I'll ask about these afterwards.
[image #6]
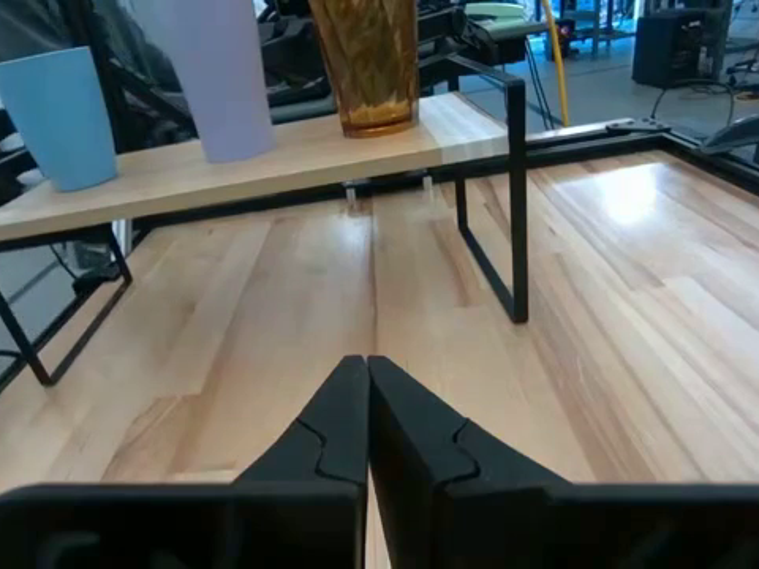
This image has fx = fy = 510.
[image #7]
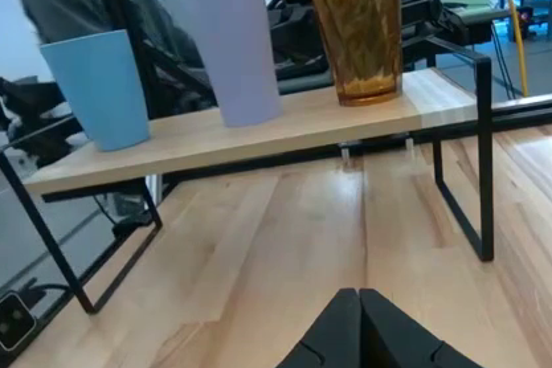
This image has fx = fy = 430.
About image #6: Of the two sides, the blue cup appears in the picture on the left.
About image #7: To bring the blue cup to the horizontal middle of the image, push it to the right.
